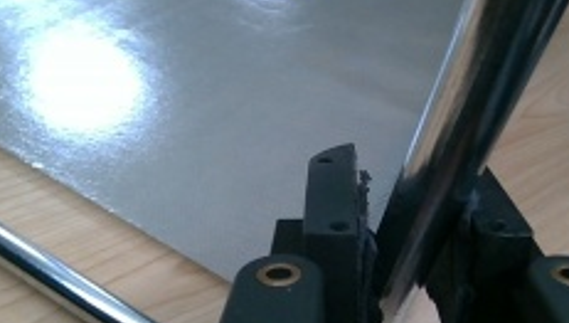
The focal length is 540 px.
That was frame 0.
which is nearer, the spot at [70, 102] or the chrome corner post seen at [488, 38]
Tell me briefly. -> The chrome corner post seen at [488, 38], I think.
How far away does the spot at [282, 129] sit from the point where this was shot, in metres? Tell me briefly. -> About 0.232m.
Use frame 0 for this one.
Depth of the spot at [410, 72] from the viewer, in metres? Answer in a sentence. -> I'd say 0.280m.
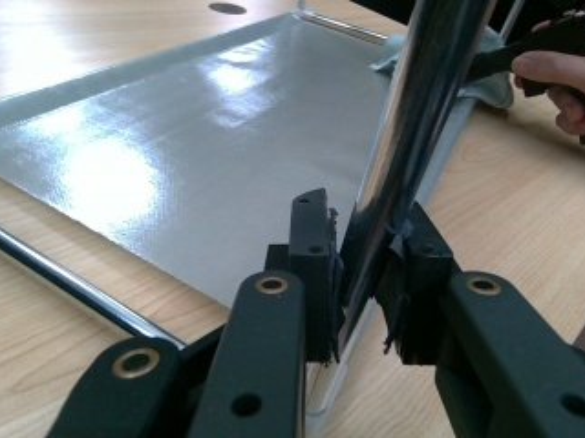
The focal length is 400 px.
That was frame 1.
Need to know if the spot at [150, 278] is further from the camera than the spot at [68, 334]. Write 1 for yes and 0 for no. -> 1
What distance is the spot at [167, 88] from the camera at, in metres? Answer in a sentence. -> The depth is 0.330m.
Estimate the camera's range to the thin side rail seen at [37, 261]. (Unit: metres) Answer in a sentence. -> The camera is 0.181m from the thin side rail seen at [37, 261].
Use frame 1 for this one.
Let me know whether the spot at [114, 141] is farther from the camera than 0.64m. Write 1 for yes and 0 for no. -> 0
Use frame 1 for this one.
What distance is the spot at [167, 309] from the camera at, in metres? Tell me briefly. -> 0.176m or so.
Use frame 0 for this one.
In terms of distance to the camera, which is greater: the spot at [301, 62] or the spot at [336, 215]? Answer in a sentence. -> The spot at [301, 62] is further away.
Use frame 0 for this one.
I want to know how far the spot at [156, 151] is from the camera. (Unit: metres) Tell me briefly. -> Roughly 0.210m from the viewpoint.
